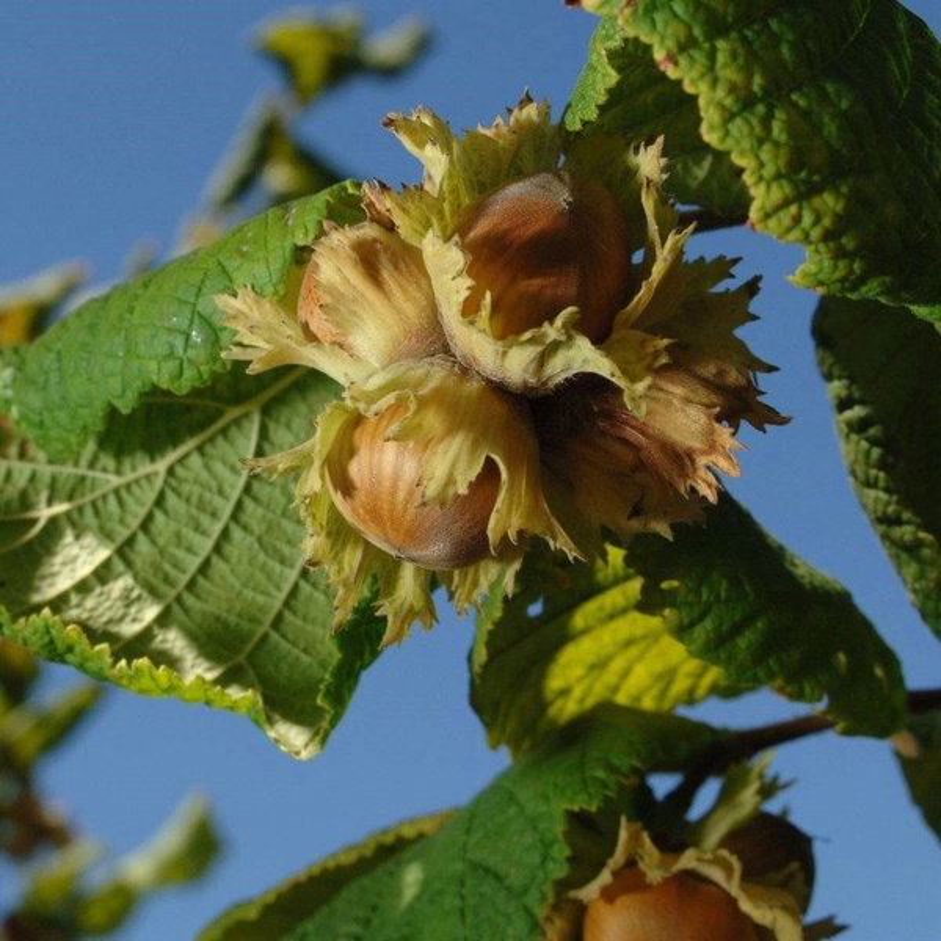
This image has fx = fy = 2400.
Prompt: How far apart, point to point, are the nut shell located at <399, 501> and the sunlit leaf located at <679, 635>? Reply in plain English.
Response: I get 50 millimetres.

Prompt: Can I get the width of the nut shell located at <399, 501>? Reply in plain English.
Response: Looks like 17 millimetres.

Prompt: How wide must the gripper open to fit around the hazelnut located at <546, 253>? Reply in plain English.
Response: It's about 16 millimetres across.

